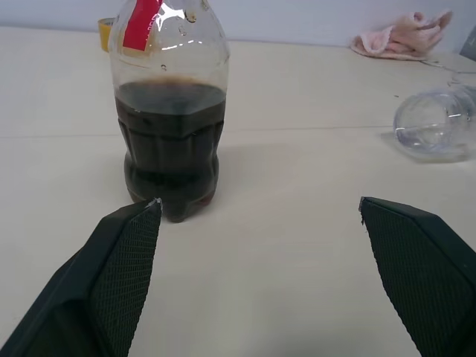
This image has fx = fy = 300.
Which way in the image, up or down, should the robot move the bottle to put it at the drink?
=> down
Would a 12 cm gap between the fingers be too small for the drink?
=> No
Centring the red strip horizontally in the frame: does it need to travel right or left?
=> right
